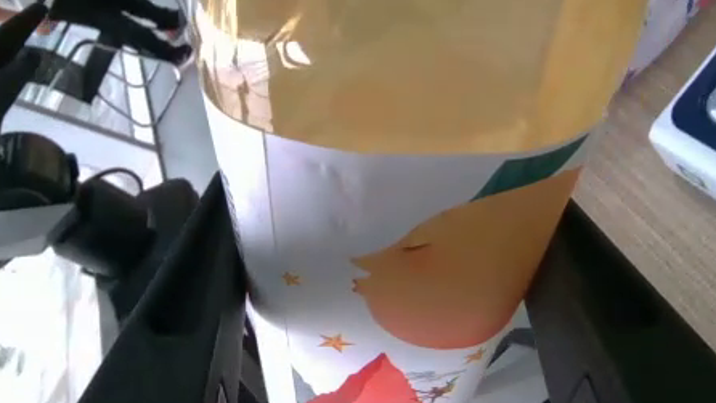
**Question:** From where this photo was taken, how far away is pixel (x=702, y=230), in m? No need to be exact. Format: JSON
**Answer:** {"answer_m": 0.30}

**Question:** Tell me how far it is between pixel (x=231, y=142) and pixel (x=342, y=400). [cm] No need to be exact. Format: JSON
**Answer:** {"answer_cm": 6}

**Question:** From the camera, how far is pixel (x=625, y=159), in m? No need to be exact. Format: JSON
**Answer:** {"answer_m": 0.35}

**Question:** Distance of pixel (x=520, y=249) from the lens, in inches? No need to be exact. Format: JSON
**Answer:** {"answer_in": 3}

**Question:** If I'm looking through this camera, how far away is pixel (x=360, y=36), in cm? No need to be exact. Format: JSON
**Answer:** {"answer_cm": 6}

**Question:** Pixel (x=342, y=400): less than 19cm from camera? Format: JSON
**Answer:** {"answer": true}

